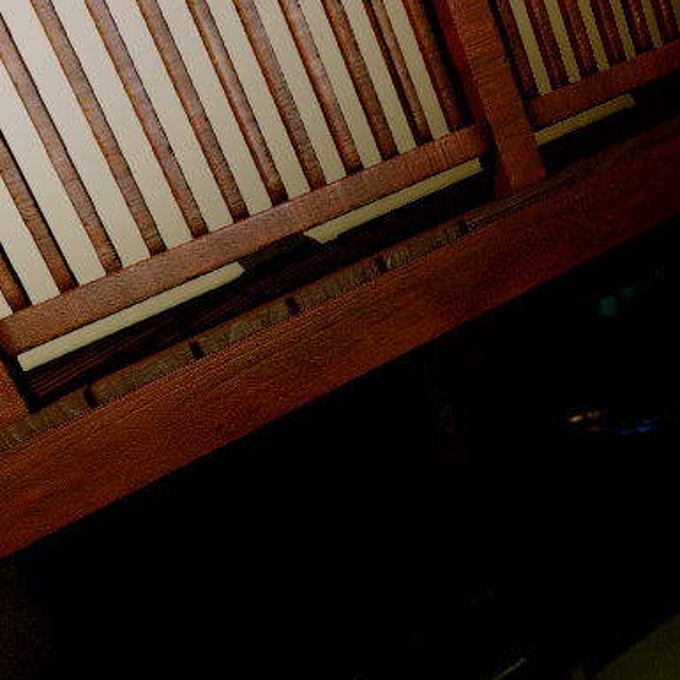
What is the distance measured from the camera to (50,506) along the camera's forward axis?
1009 millimetres

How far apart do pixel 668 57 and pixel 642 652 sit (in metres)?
3.51

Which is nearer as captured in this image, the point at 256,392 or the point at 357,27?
the point at 256,392

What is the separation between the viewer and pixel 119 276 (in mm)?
1020

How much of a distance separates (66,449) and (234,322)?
1.23ft

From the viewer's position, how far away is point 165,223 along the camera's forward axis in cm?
242

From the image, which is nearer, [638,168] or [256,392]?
[256,392]

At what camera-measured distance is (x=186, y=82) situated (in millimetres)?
1040

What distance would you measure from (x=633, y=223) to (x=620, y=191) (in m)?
0.08

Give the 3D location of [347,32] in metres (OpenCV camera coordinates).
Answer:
(0.01, -0.63, 1.12)

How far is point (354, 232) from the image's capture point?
8.19ft

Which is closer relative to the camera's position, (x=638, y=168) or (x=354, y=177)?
(x=354, y=177)

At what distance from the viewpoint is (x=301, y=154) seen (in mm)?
1121

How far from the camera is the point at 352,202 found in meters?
1.14

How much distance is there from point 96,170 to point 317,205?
1.61 m

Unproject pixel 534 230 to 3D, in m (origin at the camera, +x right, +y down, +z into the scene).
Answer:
(0.43, -0.25, 1.26)

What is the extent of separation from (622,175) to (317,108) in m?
1.62

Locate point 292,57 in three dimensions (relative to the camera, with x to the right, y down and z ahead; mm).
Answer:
(-220, -1290, 2519)

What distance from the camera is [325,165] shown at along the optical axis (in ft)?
8.58

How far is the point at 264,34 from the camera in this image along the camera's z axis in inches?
42.3

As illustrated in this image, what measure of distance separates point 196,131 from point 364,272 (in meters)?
0.42

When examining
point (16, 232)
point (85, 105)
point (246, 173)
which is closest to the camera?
point (85, 105)

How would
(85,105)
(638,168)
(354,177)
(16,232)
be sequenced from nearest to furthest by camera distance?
(85,105) → (354,177) → (638,168) → (16,232)
